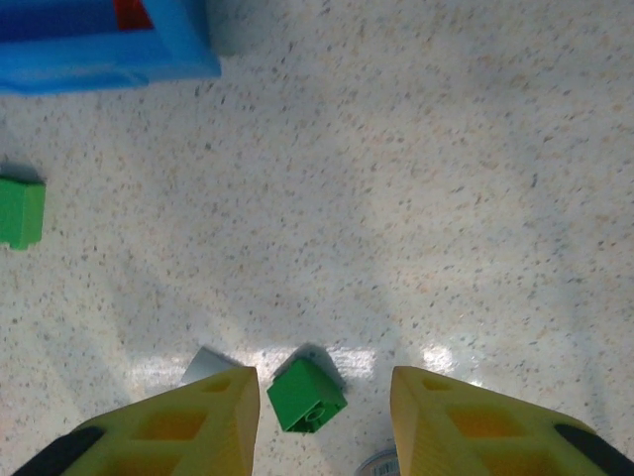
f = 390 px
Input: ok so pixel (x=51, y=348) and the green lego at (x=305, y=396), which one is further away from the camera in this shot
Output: pixel (x=51, y=348)
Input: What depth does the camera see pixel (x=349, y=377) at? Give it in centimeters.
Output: 25.0 cm
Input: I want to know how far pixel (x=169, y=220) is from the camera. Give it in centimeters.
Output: 24.2 cm
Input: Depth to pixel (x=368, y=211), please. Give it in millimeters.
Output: 232 mm
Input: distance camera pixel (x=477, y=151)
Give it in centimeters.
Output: 22.1 cm
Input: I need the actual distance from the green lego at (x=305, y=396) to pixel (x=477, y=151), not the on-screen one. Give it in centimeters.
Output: 17.3 cm
